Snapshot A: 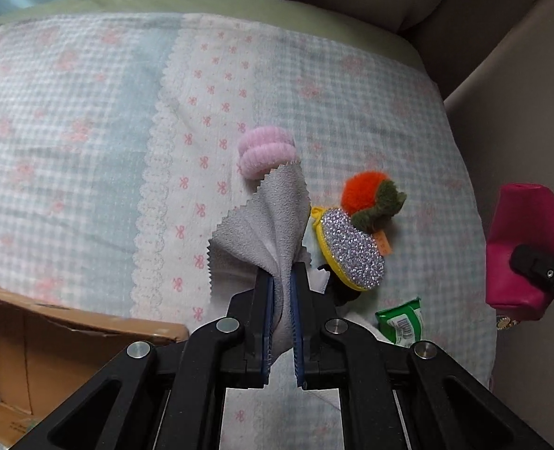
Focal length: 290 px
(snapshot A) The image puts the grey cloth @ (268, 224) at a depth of 4.7 inches.
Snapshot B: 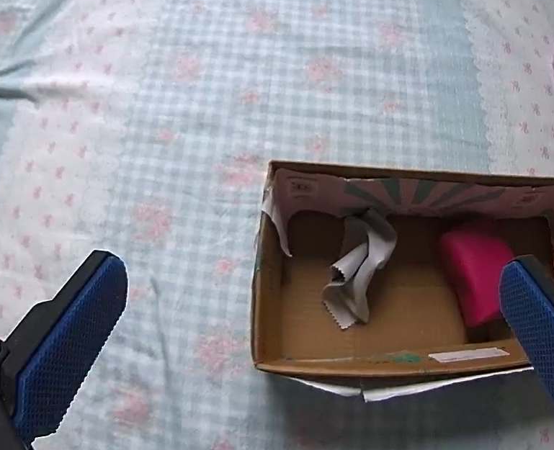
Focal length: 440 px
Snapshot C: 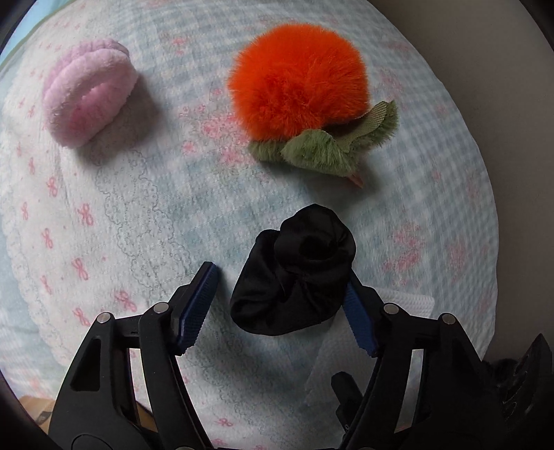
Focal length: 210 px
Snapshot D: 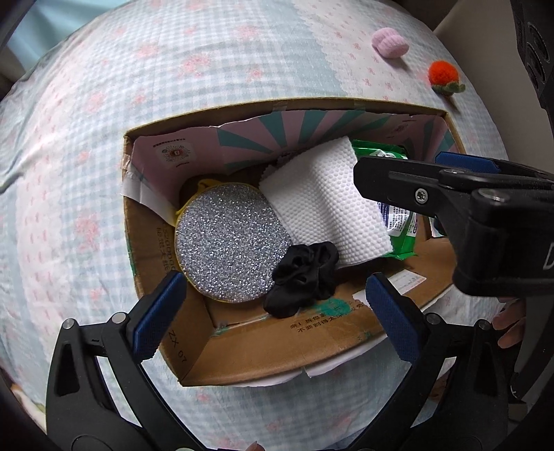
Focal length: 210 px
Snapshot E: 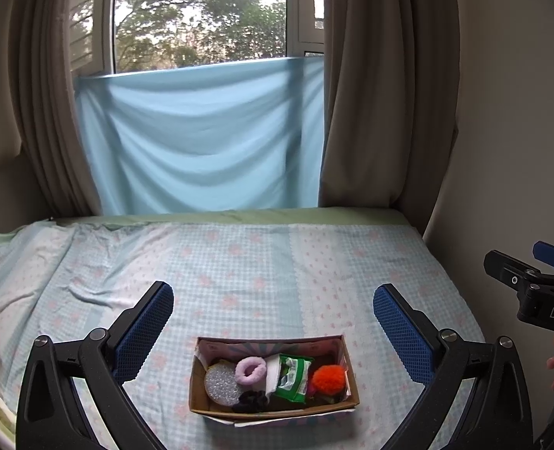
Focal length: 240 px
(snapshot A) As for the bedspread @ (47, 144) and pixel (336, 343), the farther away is the bedspread @ (47, 144).
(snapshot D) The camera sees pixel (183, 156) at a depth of 6.3 inches.
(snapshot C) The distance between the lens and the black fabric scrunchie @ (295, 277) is 3.7 inches.
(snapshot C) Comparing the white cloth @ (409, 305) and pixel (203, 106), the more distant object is the white cloth @ (409, 305).
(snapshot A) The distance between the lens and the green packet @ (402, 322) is 12.2 inches.
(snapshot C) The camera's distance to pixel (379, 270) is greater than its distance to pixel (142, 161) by 1.3 inches.
